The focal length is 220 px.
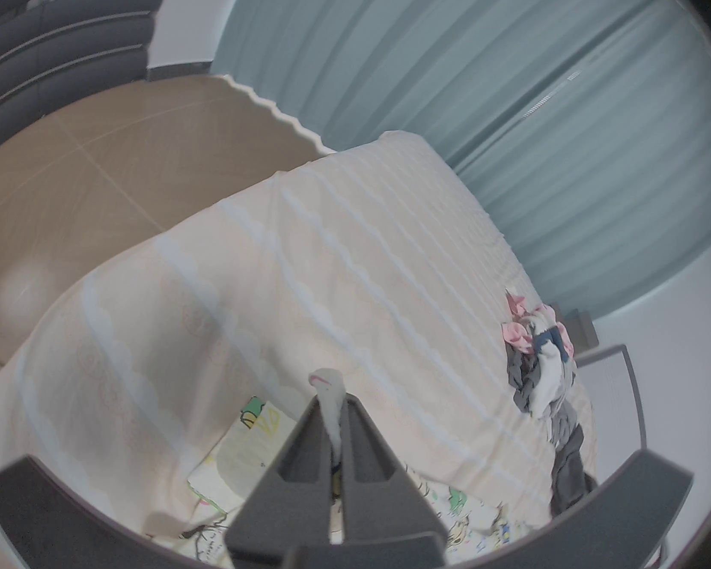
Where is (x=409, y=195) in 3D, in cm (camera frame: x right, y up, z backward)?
(11.9, 19.3, -46.0)

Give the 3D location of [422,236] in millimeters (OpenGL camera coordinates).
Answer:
(126, 88, -403)

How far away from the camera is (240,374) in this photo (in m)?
0.139

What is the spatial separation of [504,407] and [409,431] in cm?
27.0

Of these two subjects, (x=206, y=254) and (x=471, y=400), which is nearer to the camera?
(x=206, y=254)

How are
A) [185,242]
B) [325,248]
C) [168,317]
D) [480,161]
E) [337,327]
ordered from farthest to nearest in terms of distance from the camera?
[480,161] > [325,248] > [337,327] > [185,242] > [168,317]

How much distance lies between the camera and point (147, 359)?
10.3 centimetres

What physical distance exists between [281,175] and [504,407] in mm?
532

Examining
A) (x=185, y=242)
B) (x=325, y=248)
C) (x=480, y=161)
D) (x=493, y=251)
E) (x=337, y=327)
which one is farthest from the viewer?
(x=480, y=161)

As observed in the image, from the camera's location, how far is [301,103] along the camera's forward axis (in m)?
1.031

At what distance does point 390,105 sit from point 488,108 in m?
0.479

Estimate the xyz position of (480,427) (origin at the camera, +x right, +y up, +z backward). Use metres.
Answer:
(0.188, -0.208, -0.273)

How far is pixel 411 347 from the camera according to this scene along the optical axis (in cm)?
25.7

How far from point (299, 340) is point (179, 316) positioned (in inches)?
3.79

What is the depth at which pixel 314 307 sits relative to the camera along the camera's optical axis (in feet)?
0.668

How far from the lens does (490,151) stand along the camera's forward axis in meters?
0.911

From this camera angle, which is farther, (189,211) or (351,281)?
(189,211)

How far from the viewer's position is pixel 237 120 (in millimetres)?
881

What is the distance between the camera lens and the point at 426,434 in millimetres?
214

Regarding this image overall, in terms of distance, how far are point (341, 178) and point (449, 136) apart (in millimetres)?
962

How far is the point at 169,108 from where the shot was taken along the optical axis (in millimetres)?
661

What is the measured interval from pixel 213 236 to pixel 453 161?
120.3 cm

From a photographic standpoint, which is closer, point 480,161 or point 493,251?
point 493,251
